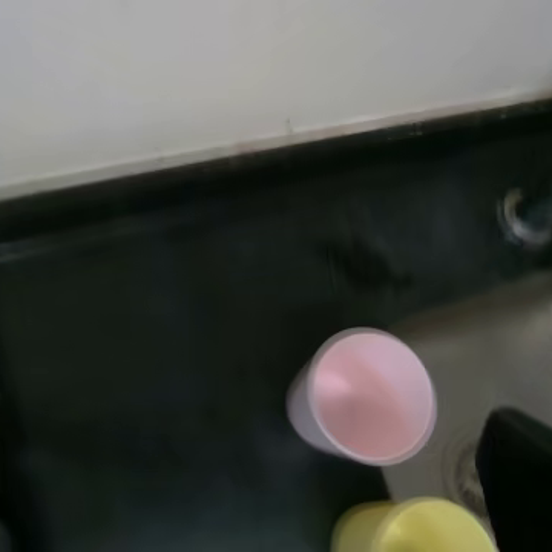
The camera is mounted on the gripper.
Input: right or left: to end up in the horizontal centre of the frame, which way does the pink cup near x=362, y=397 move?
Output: left
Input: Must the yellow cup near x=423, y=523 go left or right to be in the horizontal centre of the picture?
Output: left
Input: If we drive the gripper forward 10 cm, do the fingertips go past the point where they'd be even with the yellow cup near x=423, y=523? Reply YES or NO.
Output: NO
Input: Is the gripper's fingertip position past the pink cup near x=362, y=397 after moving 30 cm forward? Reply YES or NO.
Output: YES
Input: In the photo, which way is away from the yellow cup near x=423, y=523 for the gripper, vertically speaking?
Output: up
